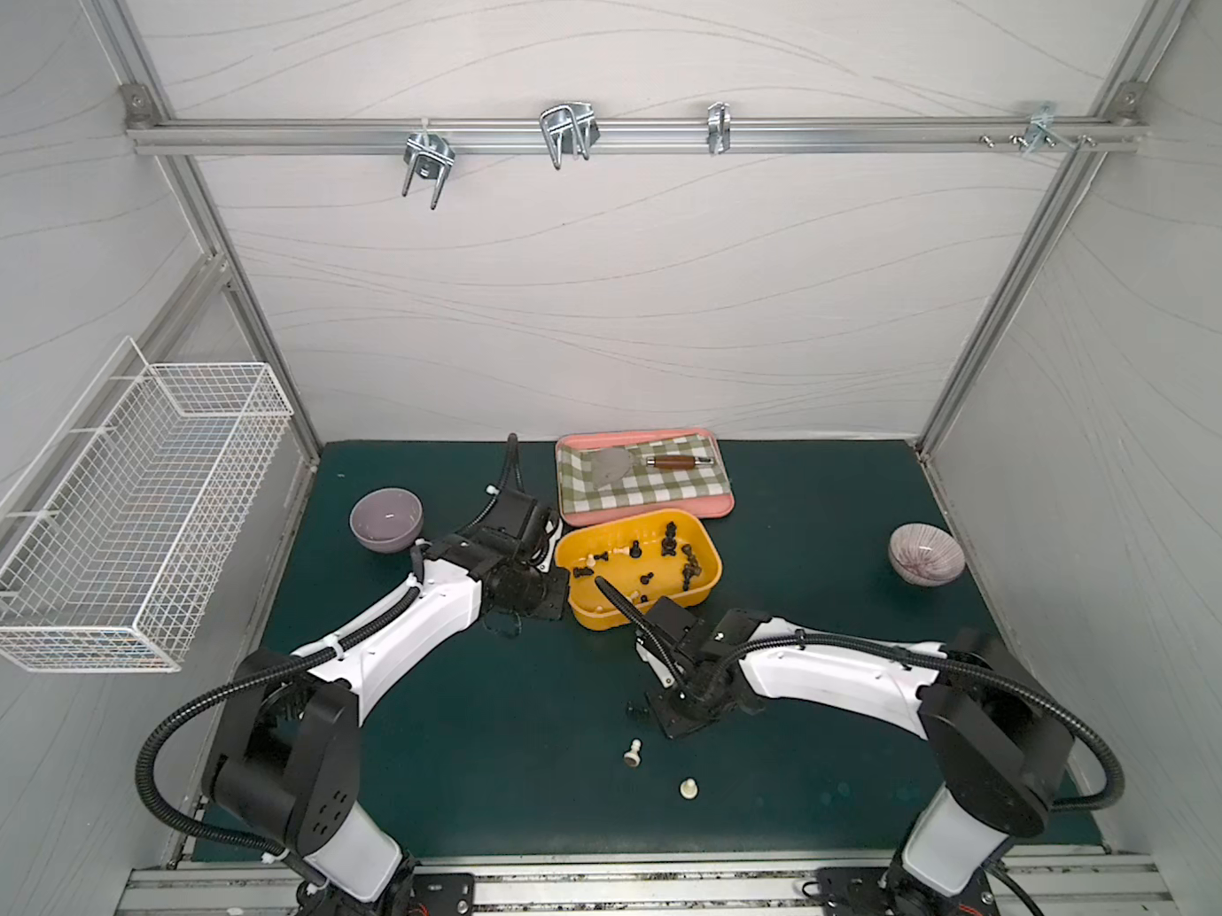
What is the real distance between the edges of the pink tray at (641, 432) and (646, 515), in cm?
18.5
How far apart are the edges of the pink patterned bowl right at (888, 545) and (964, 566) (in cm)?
11.6
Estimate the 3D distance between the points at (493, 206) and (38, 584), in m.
0.690
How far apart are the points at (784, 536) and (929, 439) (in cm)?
43.5
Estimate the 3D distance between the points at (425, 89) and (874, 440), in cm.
96.4
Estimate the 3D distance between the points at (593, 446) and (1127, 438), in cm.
79.0
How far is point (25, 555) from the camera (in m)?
0.599
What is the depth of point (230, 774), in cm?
46.3
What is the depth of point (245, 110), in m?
0.812
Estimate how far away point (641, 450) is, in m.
1.219
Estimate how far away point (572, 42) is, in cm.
76.8
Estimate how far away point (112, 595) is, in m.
0.659
